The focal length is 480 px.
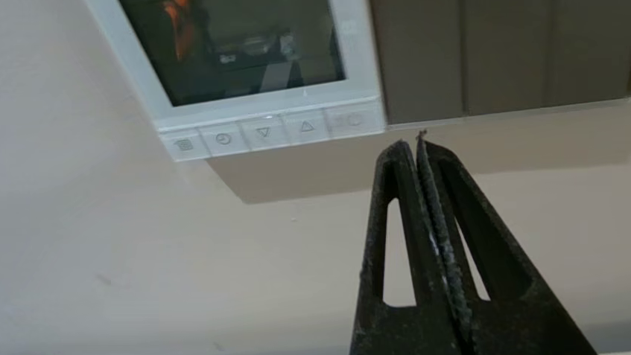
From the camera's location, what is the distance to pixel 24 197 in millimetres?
233

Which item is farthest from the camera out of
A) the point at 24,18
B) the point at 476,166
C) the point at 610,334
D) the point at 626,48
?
the point at 610,334

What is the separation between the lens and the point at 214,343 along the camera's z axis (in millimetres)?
317

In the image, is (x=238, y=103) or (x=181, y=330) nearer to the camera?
(x=238, y=103)

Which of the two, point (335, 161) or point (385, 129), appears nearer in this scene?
point (385, 129)

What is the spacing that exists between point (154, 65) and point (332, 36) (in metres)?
0.060

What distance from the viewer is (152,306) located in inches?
11.42

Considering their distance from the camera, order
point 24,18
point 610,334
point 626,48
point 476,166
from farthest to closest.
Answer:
point 610,334
point 476,166
point 24,18
point 626,48

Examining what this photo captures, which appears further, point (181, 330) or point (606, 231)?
point (181, 330)

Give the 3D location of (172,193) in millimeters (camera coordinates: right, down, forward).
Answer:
(-65, 7, 226)

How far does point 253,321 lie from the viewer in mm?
297

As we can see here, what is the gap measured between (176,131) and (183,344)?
0.191 meters

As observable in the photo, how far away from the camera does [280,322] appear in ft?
0.969

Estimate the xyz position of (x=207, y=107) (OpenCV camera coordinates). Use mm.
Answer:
(-38, -25, 173)

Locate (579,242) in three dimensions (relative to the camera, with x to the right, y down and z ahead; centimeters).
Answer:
(13.4, 3.3, 23.2)

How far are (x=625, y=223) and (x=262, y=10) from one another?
19.5 centimetres

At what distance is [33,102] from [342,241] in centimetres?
14.6

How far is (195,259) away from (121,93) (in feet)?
0.334

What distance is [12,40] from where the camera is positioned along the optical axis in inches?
7.06

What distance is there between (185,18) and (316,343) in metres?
0.226

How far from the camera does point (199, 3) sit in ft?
0.488

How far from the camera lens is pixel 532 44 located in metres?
0.147

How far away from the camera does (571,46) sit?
0.146 meters
